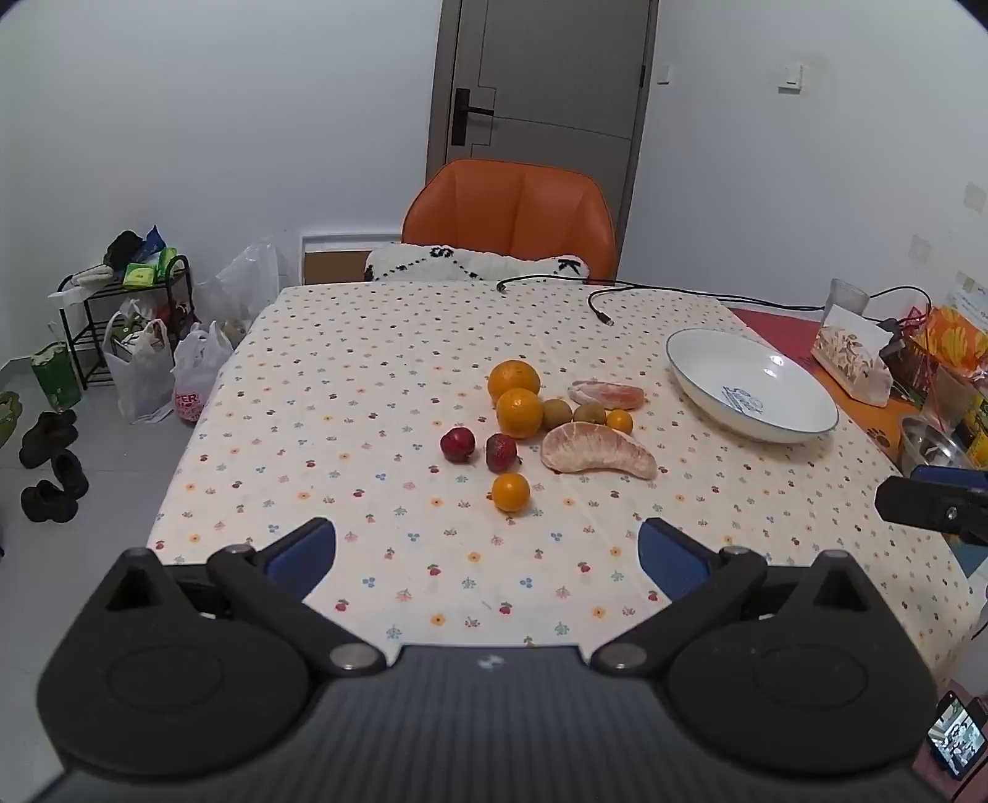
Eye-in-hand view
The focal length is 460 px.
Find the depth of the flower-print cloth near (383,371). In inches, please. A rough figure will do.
17 in
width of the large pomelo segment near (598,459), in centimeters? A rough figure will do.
4 cm
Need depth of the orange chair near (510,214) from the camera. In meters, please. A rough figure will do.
1.01 m
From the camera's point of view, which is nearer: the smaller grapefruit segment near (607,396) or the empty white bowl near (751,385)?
the smaller grapefruit segment
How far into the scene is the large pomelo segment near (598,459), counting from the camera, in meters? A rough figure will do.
0.34 m
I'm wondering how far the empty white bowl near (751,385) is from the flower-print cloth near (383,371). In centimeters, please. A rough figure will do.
41 cm
